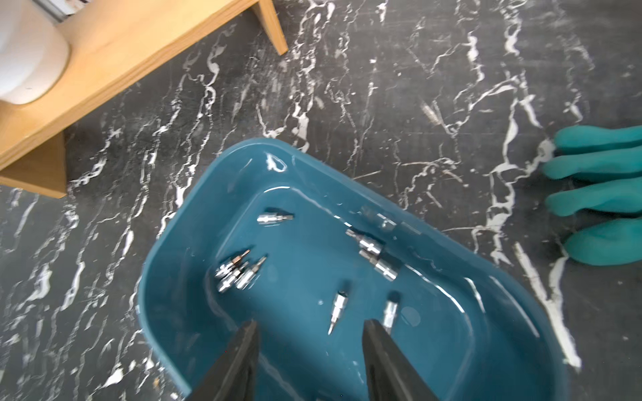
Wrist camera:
In the left-right direction, the storage box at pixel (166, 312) is displaced from the claw by 11 cm to the left.
The axial distance from the jaws to the storage box is 6 cm.
